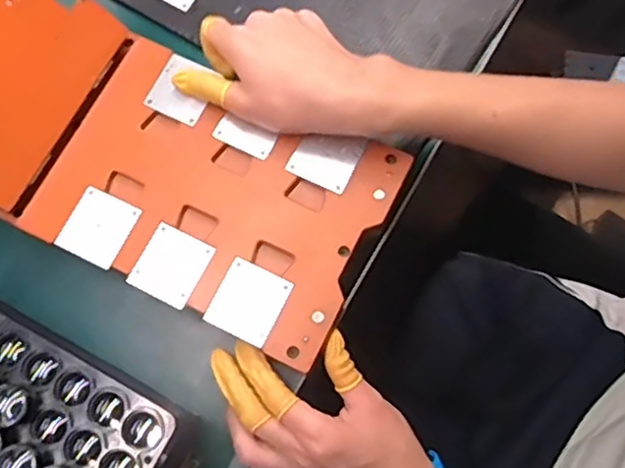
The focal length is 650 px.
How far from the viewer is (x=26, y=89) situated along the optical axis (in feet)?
1.461

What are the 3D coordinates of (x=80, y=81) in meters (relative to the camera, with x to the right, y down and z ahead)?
(-0.168, -0.110, 0.467)

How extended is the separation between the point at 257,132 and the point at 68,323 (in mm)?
198

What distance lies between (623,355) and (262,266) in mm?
350

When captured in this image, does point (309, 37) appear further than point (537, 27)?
No

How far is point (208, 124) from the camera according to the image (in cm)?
47.2

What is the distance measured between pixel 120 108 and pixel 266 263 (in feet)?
0.535

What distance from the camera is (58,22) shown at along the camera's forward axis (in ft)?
1.480

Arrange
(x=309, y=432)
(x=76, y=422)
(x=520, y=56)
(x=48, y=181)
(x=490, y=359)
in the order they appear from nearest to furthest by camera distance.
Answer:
(x=76, y=422) → (x=309, y=432) → (x=48, y=181) → (x=490, y=359) → (x=520, y=56)

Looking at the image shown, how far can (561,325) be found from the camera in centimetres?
59.9

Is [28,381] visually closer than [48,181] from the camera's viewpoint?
Yes

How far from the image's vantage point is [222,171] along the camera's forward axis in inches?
18.23

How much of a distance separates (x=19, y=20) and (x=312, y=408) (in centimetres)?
32.6

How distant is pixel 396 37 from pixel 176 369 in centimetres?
30.7

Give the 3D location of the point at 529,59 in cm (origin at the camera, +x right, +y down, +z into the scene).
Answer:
(35.2, -28.4, 105.3)

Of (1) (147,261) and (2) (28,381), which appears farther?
(1) (147,261)

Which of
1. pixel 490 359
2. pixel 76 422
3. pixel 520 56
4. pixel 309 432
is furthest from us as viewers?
pixel 520 56

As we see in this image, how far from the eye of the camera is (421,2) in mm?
527

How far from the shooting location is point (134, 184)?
46.5 centimetres

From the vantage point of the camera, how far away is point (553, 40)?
1056 millimetres

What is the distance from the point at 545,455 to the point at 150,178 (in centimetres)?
41.8

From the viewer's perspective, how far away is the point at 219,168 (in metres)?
0.464

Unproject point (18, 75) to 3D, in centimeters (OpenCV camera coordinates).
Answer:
(-20.1, -10.8, 44.2)
